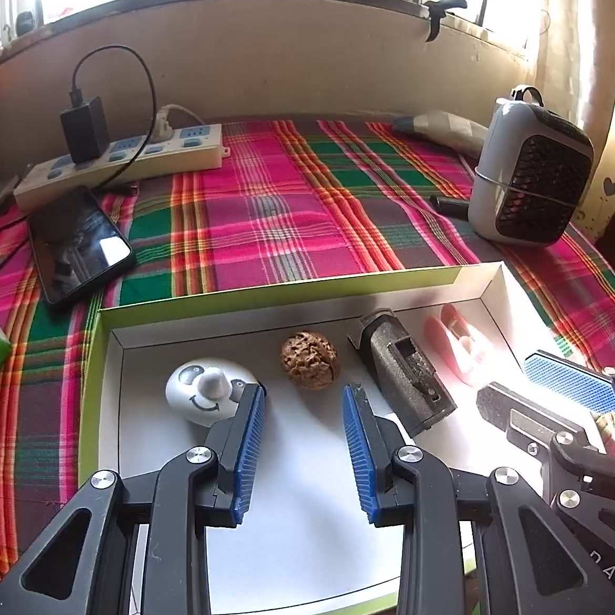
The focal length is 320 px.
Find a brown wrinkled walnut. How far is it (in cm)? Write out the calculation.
Pixel: (309, 359)
Edge pixels: (292, 335), (327, 386)
Apparent span = sqrt((327 - 292)^2 + (386 - 335)^2) = 62 px
Real span: about 2.9 cm
Distance = focal length * real span / apparent span = 320 * 2.9 / 62 = 15.0 cm
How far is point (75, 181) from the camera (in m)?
0.26
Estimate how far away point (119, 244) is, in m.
0.21
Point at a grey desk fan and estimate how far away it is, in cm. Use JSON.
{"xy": [531, 169], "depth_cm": 19.1}
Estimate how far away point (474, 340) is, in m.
0.17
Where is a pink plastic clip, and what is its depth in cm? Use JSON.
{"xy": [455, 348], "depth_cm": 16.3}
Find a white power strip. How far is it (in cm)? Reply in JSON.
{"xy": [118, 160], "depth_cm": 26.7}
